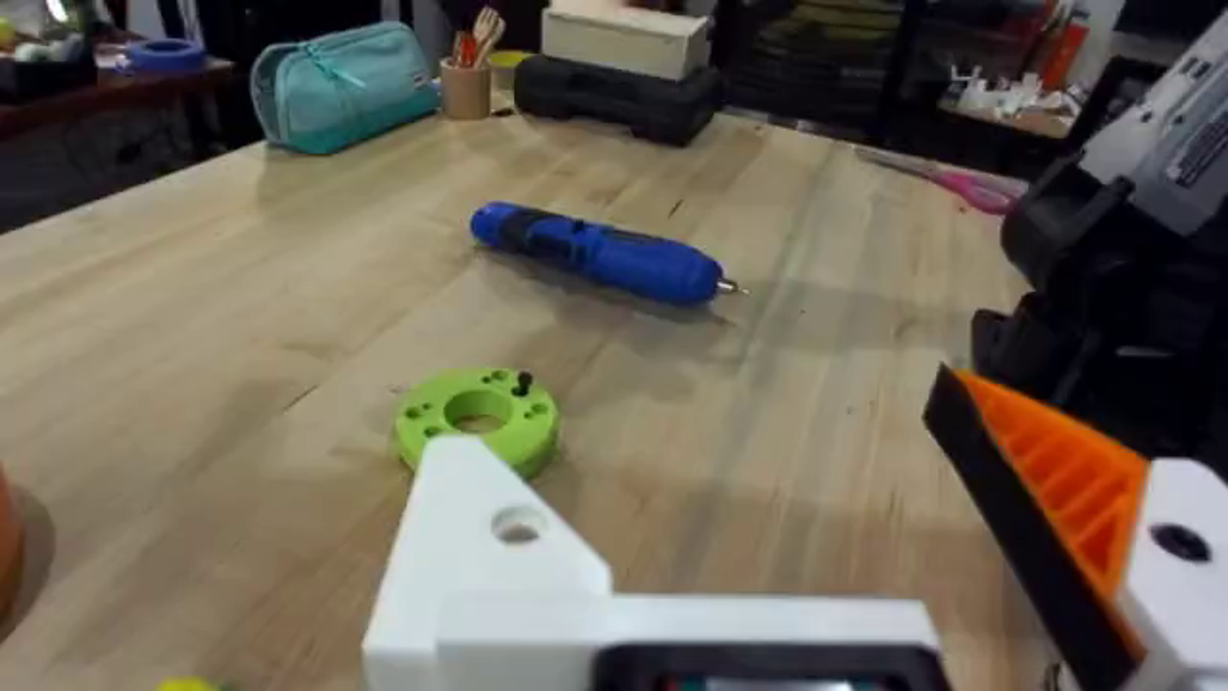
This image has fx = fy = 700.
The estimated width of the screwdriver at (x=655, y=267) is 42 mm.
Tip to tip, the screwdriver at (x=655, y=267) measures about 223 mm.
Looking at the green disc and the small dark screw at (x=1182, y=544), the camera sits closer to the small dark screw.
